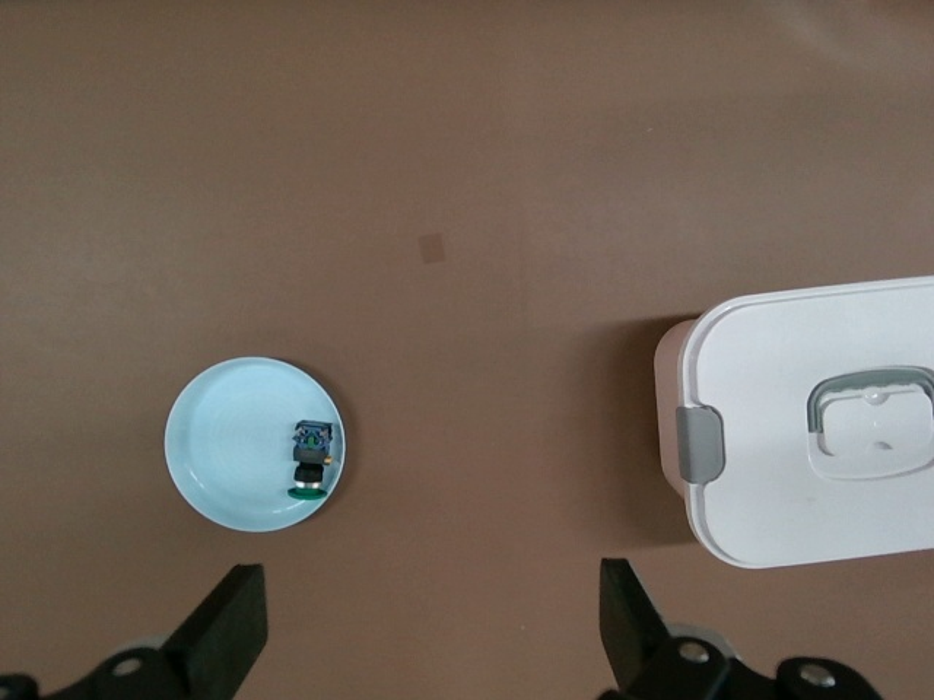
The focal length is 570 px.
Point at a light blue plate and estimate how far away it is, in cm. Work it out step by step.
Position in the image: (238, 411)
Endpoints: (165, 444), (345, 444)
Span in the image = 345 - 165 = 180 px
Real span ~ 18.4 cm
Depth = focal length * real span / span in the image = 570 * 18.4 / 180 = 58.3 cm
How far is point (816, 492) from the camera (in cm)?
48.3
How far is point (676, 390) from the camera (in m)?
0.49
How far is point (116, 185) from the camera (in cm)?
57.4
